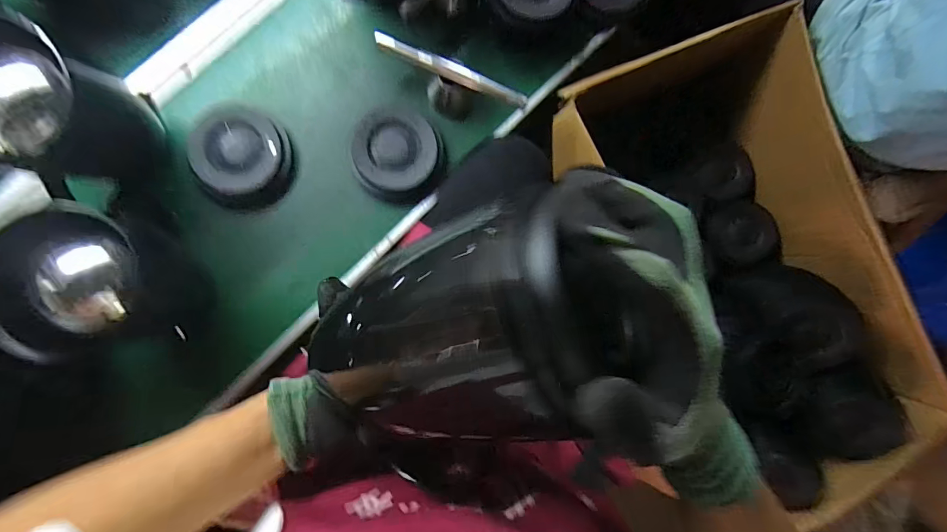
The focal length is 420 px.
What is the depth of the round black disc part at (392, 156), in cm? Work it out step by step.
Edge pixels: (398, 108), (398, 205)
Actual size ≈ 12.7 cm
Apparent size = 205 − 108 = 97 px
Depth = focal length × actual size / apparent size = 420 × 12.7 / 97 = 55.0 cm
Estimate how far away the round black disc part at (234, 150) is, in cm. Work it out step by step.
Edge pixels: (186, 156), (294, 156)
Actual size ≈ 13.6 cm
Apparent size = 294 − 186 = 108 px
Depth = focal length × actual size / apparent size = 420 × 13.6 / 108 = 52.9 cm
